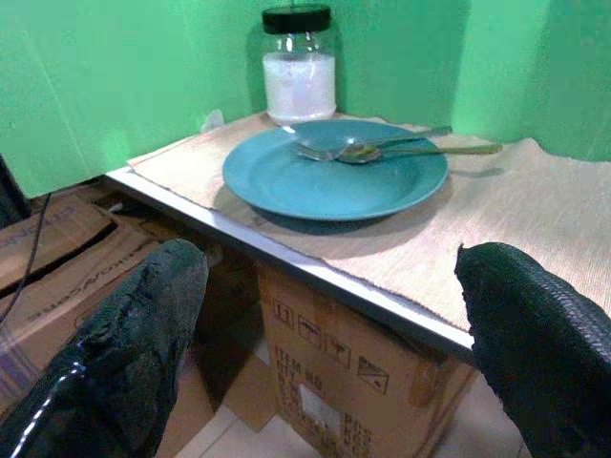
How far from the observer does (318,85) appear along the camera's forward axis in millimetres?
551

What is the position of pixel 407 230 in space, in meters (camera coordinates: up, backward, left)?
(-0.004, -0.338, -0.091)

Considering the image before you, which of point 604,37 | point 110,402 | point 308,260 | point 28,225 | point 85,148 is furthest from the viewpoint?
point 28,225

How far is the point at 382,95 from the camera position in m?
0.566

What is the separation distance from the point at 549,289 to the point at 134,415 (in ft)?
0.254

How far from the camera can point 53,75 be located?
1.418 ft

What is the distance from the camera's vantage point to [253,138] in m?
0.467

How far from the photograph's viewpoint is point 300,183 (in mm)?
420

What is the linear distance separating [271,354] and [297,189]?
1.490 ft

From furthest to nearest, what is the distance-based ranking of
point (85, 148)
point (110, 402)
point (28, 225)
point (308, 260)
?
point (28, 225) > point (85, 148) > point (308, 260) > point (110, 402)

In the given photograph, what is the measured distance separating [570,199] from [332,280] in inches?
9.96

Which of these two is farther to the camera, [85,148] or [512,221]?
[85,148]

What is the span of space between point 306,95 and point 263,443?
2.414ft

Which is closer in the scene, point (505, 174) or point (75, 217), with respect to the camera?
point (505, 174)

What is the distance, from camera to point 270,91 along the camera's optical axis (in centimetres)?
56.6

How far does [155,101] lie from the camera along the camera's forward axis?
0.513 metres

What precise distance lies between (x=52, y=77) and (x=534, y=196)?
52.5cm

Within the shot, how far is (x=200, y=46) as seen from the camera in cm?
52.8

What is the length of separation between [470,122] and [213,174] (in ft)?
1.095

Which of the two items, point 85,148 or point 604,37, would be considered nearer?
point 604,37

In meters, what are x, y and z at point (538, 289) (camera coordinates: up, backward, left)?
(-0.012, -0.073, -0.044)

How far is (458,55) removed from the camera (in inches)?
18.67

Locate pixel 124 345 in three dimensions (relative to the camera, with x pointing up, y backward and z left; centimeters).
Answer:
(-2.0, -6.4, 2.9)
